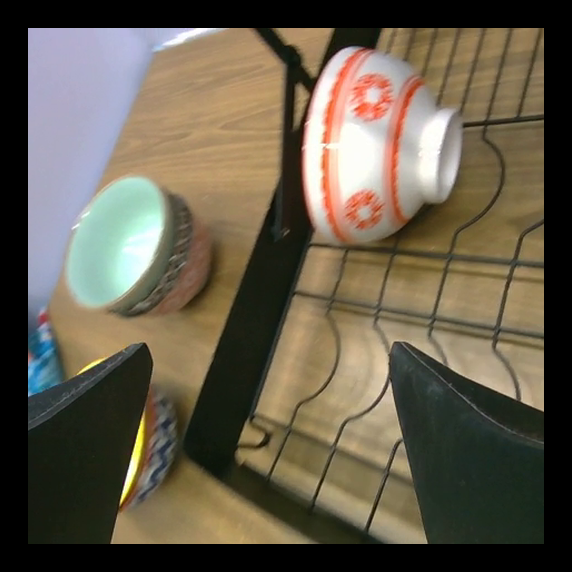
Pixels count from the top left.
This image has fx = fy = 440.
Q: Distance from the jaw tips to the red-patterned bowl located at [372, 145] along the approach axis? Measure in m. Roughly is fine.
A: 0.11
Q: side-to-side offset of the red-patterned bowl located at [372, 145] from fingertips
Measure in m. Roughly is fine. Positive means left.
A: -0.05
